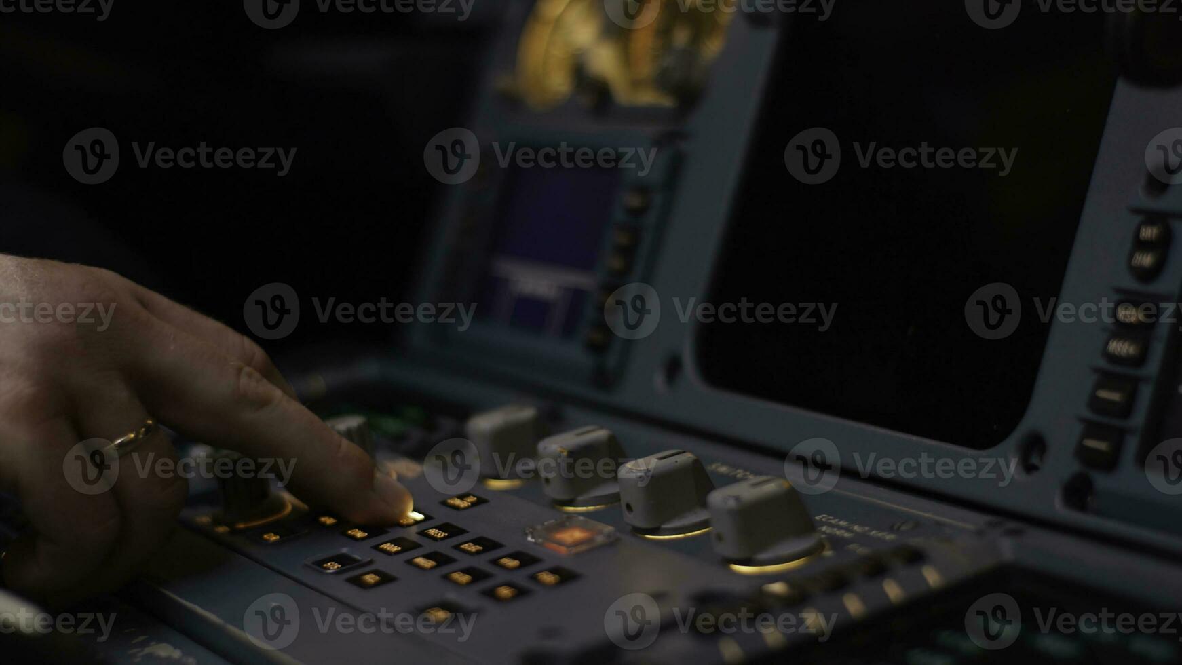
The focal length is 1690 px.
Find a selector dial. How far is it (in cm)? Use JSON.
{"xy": [665, 494], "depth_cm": 42.4}
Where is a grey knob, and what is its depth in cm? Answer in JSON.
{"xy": [761, 522], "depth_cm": 40.2}
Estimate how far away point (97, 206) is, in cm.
64.4
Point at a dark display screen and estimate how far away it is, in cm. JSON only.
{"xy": [547, 248], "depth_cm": 55.8}
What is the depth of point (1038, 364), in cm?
42.5
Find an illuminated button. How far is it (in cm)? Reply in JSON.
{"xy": [571, 534], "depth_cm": 42.8}
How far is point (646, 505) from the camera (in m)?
0.422
